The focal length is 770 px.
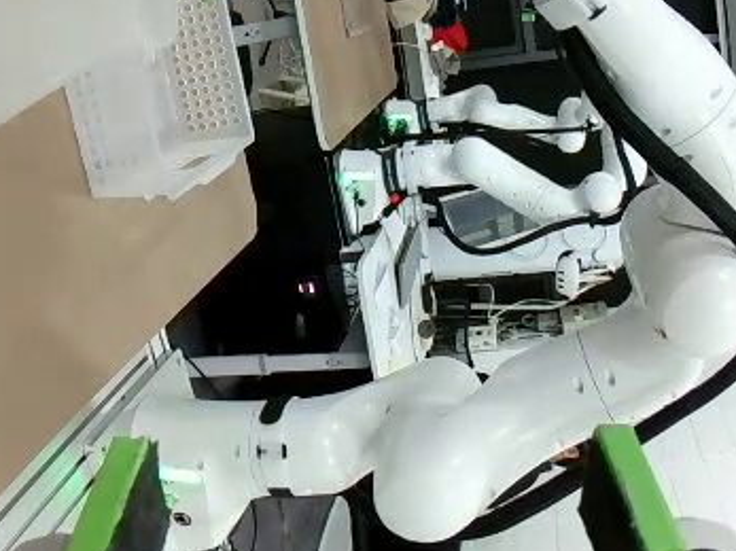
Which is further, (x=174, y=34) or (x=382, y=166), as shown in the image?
(x=382, y=166)

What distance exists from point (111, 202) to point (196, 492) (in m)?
0.365

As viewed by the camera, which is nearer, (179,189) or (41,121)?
(41,121)

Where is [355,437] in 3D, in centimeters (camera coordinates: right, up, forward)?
(-1.4, -17.3, 80.6)

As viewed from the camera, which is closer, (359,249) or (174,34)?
(174,34)

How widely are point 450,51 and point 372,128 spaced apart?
1.903m

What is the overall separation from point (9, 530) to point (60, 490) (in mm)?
90

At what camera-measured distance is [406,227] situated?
2.391 m

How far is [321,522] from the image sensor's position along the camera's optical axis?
3.423 meters

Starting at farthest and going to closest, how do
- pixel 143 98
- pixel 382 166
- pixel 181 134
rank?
pixel 382 166, pixel 181 134, pixel 143 98

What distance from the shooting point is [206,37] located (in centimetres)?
71.6

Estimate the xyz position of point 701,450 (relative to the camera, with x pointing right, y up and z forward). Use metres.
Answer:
(1.640, -0.879, 3.500)

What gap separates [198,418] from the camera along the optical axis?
0.834m

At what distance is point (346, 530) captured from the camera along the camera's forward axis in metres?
3.542

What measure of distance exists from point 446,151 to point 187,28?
1.255 m

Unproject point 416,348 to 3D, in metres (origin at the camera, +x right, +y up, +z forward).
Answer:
(0.155, -0.235, 2.449)

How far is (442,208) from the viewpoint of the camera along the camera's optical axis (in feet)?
8.775

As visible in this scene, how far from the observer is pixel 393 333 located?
2.126 m

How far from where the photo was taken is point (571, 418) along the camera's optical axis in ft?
2.239

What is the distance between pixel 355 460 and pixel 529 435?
0.205 metres

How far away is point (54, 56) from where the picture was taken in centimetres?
37.6

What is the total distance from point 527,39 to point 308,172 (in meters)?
2.793

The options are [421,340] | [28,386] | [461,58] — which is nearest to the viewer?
[28,386]
